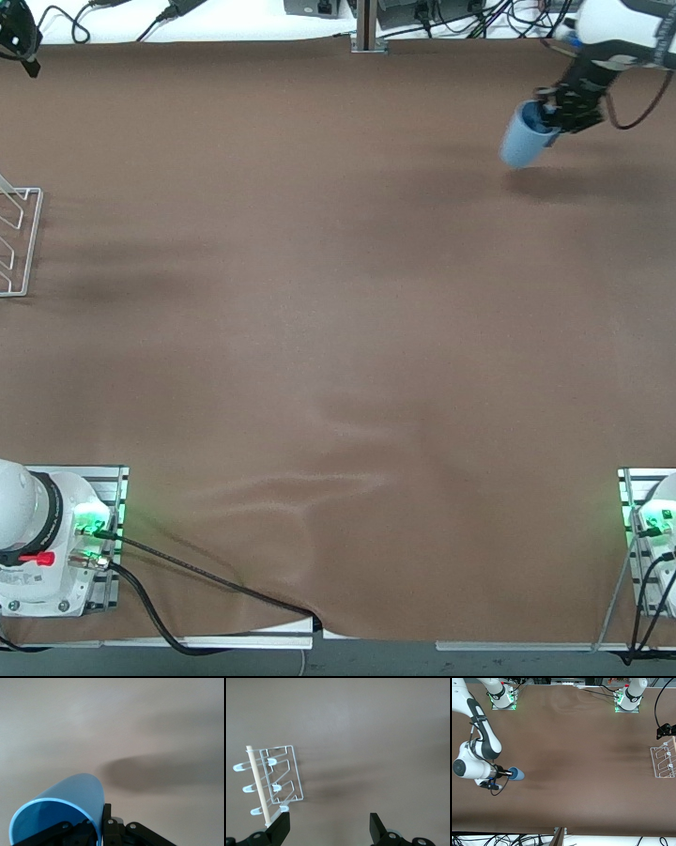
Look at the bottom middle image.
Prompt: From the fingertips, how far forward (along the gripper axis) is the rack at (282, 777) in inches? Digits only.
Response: 15.3

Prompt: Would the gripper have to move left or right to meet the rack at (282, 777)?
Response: left

